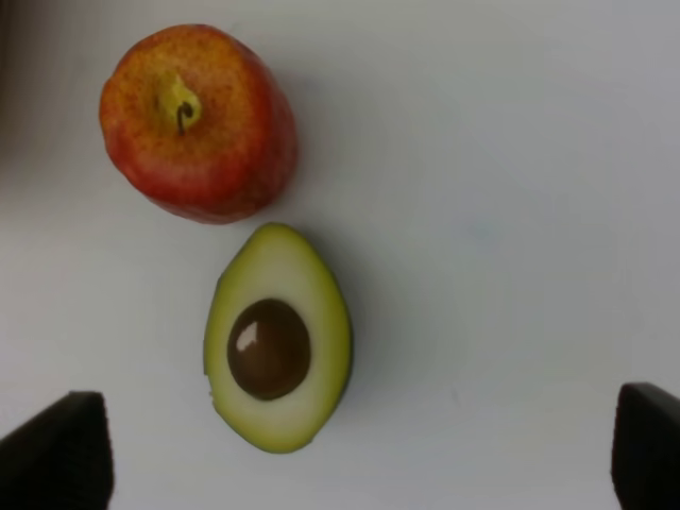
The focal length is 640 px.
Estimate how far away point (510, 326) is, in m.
0.294
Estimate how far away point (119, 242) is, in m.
0.315
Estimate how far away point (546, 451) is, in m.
0.287
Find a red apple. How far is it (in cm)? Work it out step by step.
Location: (199, 121)
Edges: (121, 60), (282, 191)
Apparent size = √((282 − 121)² + (191 − 60)²) = 208 px
True size ≈ 8.3 cm
Distance from the camera = focal length × true size / apparent size = 640 × 8.3 / 208 = 25.5 cm
